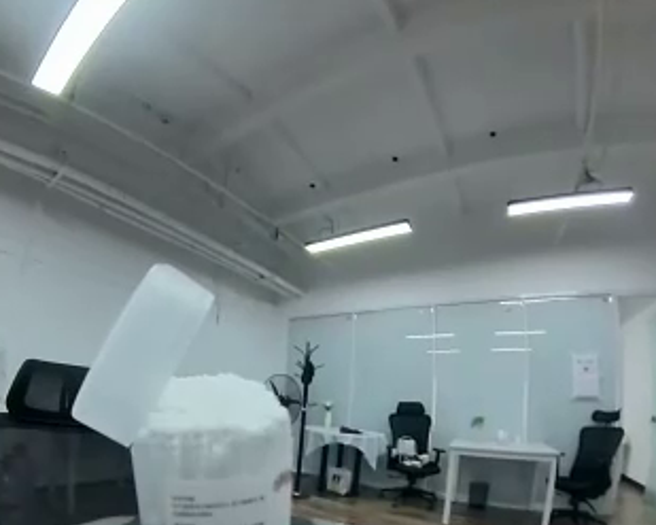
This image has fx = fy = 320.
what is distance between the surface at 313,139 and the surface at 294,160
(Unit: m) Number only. 0.39
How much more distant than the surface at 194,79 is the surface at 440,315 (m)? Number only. 1.33
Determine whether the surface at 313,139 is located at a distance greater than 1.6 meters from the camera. yes
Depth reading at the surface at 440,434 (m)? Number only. 3.41
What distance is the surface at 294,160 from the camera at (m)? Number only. 3.81
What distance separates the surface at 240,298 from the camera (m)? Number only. 4.36
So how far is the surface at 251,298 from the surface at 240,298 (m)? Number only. 0.23
